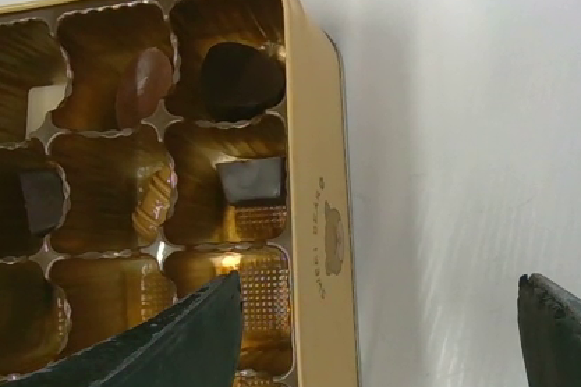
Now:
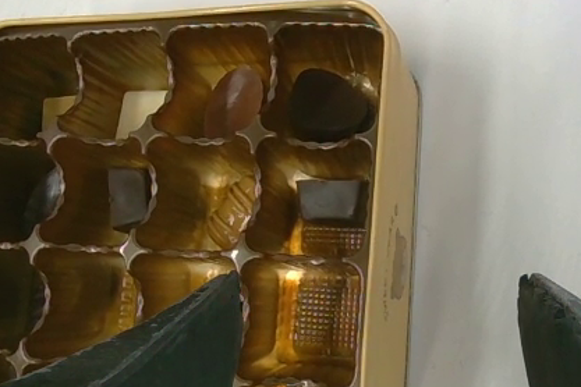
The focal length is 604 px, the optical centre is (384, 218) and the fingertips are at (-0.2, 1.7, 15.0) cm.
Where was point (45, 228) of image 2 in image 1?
out of view
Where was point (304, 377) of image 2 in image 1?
[245, 366]
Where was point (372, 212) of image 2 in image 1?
[291, 189]
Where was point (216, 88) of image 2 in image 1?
[125, 74]
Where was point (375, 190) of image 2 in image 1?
[291, 166]
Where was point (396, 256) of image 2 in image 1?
[327, 231]
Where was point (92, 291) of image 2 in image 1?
[25, 302]
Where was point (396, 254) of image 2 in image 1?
[327, 228]
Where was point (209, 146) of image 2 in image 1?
[119, 138]
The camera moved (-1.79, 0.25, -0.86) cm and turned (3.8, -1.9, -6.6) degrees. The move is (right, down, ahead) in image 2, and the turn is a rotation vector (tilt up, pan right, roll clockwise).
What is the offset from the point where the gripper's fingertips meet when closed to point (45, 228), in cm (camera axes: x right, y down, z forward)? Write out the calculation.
Same point in image 1: out of view, so can't triangulate
Depth ≈ 22.3 cm
Right of the camera = (x − centre x) × depth ÷ focal length = (45 − 384) × 22.3 ÷ 604 = -12.5 cm
Down from the camera = (y − centre y) × depth ÷ focal length = (228 − 218) × 22.3 ÷ 604 = 0.4 cm
From the fingertips = (right, down, depth) − fingertips = (-12.5, 0.4, 22.3) − (-0.2, 1.7, 15.0) = (-12.3, -1.3, 7.3) cm
Would the fingertips close on that exact spot? no
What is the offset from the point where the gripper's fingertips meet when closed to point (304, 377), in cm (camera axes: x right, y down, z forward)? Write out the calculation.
Same point in image 1: (245, 366)
Lens distortion: small
With the camera's turn undone = (245, 366) rotated by (-3.8, 1.9, 6.6) degrees = (245, 392)
Parallax in x = 245 − 304 = -59 px
Pixels from centre = 245 − 384 = -139 px
Depth = (focal length × move right − pixels from centre × move ahead) ÷ parallax = (604 × (-1.79) − (-139) × (-0.86)) ÷ (-59) = (-1081.16 − 119.54) ÷ (-59) = -1200.7 ÷ (-59) = 20.4 cm
Right of the camera = (x − centre x) × depth ÷ focal length = (304 − 384) × 20.4 ÷ 604 = -2.7 cm
Down from the camera = (y − centre y) × depth ÷ focal length = (377 − 218) × 20.4 ÷ 604 = 5.4 cm
From the fingertips = (right, down, depth) − fingertips = (-2.7, 5.4, 20.4) − (-0.2, 1.7, 15.0) = (-2.5, 3.7, 5.4) cm
Would the fingertips close on that exact spot? no
